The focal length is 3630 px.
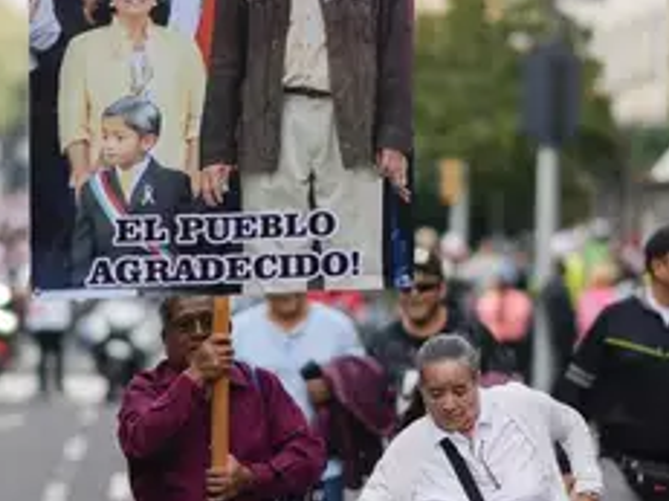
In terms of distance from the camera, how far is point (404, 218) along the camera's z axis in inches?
405

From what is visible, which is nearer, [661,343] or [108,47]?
[108,47]

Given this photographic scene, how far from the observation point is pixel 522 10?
234 ft

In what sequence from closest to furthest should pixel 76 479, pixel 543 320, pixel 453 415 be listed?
pixel 453 415
pixel 76 479
pixel 543 320

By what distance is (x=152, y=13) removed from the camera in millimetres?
10239

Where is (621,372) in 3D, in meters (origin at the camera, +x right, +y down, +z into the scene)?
(1.08, 0.46, 13.64)

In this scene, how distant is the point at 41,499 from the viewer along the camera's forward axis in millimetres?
26069

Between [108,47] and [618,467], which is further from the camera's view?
[618,467]

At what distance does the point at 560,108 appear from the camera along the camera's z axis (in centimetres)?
3409

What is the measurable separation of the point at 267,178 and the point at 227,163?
12 centimetres

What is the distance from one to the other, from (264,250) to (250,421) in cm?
51

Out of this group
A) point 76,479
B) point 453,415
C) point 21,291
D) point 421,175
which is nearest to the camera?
point 453,415

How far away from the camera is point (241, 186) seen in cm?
1029

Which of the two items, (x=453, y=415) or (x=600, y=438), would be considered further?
(x=600, y=438)

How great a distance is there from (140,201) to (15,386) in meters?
36.3

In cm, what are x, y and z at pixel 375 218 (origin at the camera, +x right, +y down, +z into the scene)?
(12, -9, 1035)

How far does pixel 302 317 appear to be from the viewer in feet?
50.0

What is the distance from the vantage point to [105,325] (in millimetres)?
43023

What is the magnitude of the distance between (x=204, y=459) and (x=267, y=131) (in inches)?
37.3

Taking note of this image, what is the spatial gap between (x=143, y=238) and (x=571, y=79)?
24.2 meters

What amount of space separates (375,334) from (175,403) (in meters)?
6.57

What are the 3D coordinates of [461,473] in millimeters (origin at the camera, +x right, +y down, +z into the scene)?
(358, 626, 10186)

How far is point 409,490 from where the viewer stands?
10295 millimetres
